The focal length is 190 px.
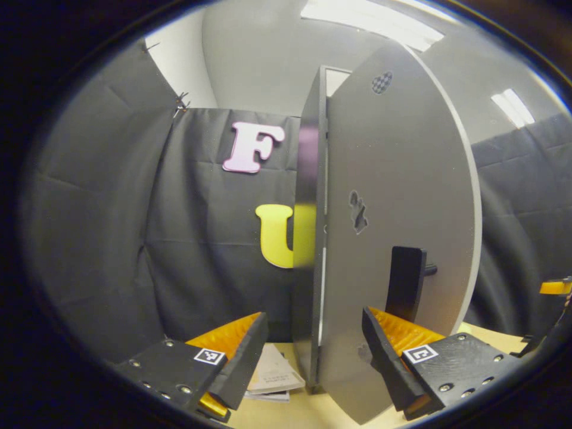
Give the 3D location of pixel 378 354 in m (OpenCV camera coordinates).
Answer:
(0.051, 0.095, 0.073)

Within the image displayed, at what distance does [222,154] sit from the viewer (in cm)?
89.5

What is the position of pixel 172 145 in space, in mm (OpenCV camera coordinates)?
(-598, -401, 802)

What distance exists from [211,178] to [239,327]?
2.817ft

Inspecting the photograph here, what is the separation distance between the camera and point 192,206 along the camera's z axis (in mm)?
795

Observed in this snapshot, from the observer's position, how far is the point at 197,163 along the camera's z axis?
83.9cm

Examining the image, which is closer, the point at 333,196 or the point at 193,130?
the point at 333,196

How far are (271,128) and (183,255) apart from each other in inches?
34.59

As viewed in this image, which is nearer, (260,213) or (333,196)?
(333,196)

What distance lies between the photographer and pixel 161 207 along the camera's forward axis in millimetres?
735

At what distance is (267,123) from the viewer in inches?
39.96

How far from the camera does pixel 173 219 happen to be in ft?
2.46

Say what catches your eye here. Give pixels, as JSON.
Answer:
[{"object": "booklet", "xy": [275, 376]}, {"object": "black handle", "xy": [407, 289]}]

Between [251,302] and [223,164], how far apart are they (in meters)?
0.77

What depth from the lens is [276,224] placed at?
882mm

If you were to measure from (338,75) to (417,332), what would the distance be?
0.63m

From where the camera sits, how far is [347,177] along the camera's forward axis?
0.29 m
